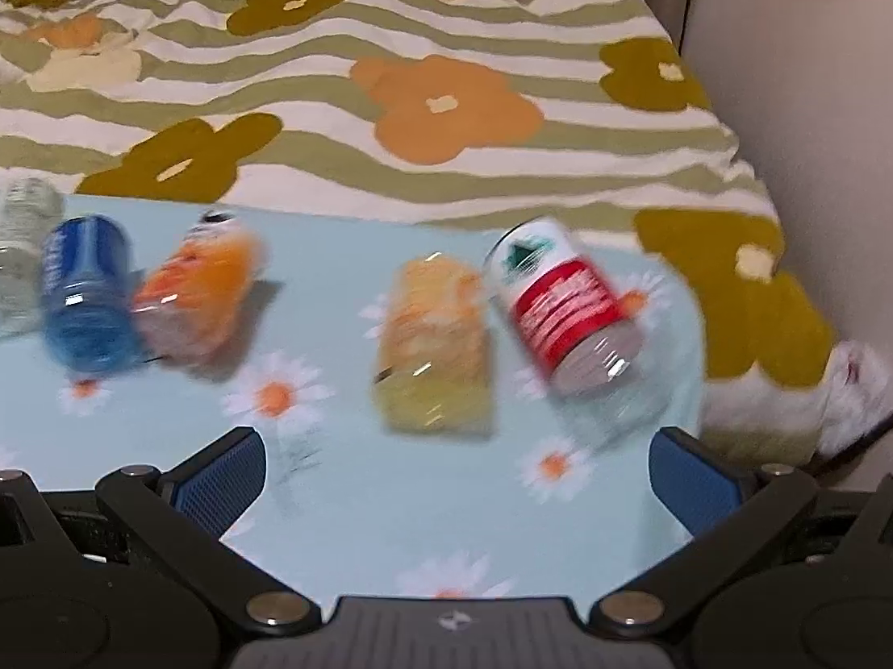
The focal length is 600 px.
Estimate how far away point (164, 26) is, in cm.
102.7
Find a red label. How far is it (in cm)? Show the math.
Pixel: (566, 302)
Edge pixels: (524, 340), (603, 280)
Size in the image = √((603 − 524)² + (340 − 280)²) = 99 px
Physical size ≈ 5.4 cm
Distance = focal length × physical size / size in the image = 600 × 5.4 / 99 = 32.7 cm
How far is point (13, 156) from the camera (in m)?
0.78
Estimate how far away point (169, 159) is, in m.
0.75
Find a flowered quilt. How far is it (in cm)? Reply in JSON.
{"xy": [459, 102], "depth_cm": 84.9}
